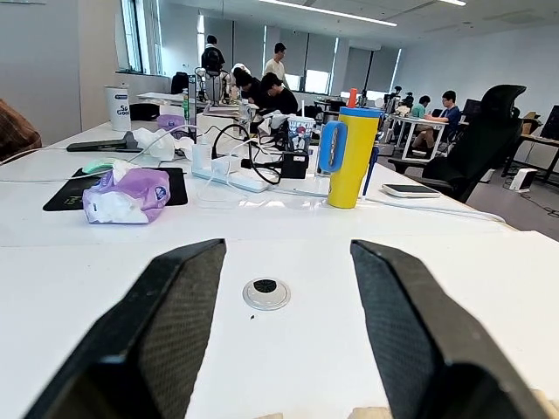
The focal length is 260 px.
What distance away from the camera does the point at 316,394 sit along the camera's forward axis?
0.208 meters

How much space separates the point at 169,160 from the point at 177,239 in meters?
0.423

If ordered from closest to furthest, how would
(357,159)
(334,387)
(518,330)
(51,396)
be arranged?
(51,396) < (334,387) < (518,330) < (357,159)

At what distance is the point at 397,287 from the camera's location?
2.53 inches

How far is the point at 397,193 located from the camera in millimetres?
657

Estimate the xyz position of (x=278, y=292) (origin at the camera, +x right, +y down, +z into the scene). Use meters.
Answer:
(-0.007, 0.075, 0.305)

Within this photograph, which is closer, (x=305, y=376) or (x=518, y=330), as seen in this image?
(x=305, y=376)

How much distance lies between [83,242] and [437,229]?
580 millimetres

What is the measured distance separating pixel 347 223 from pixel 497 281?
23.1 centimetres

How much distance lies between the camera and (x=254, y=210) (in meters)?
0.498

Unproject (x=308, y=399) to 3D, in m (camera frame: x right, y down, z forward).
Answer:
(0.019, 0.132, 0.204)

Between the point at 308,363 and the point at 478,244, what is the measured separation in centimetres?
40.1

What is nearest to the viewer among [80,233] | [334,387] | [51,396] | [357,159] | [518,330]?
[51,396]

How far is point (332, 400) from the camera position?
205 mm

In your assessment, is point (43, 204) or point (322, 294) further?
point (43, 204)

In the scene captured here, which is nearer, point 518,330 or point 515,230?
point 518,330

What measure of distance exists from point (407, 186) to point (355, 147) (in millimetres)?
278

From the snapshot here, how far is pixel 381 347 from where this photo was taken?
0.242 ft

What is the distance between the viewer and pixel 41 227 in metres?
0.378

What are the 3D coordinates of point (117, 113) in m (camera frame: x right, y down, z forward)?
(-0.685, -0.467, 1.087)

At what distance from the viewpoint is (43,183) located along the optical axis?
513mm

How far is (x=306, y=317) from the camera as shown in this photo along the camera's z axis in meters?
0.278

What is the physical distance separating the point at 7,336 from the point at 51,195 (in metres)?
0.340
